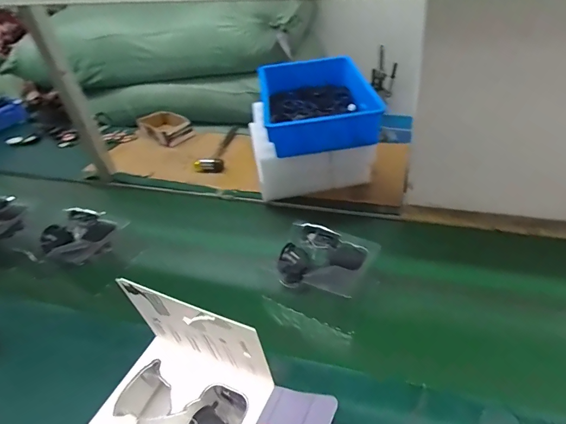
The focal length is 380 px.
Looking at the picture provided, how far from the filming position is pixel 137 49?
181.7cm

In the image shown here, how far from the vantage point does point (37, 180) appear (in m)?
1.231

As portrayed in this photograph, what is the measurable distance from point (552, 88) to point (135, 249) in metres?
0.912

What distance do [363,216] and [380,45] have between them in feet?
6.839

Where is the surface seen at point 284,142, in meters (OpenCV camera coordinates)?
(0.006, -0.161, 0.881)

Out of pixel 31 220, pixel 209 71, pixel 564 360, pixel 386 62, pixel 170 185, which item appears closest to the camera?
pixel 564 360

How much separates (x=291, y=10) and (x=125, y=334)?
60.62 inches

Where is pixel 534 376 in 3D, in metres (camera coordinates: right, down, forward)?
(0.466, 0.304, 0.670)

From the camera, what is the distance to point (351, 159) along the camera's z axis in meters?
0.932

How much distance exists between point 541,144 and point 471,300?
0.335 metres

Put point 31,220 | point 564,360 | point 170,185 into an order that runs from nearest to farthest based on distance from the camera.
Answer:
point 564,360
point 31,220
point 170,185

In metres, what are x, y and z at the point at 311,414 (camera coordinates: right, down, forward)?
(0.033, 0.234, 0.437)

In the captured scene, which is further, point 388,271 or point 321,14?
point 321,14

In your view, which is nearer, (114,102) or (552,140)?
(552,140)

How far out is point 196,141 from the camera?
133.5cm

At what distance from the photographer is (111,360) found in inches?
28.71

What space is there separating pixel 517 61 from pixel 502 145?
0.156 m

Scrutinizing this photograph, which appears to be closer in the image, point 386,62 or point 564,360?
point 564,360

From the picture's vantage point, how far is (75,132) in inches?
56.42

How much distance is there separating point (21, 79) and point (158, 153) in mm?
1497

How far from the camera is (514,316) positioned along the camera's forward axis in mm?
714

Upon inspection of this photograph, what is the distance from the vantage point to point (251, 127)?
1175 millimetres

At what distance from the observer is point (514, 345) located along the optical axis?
0.698 m
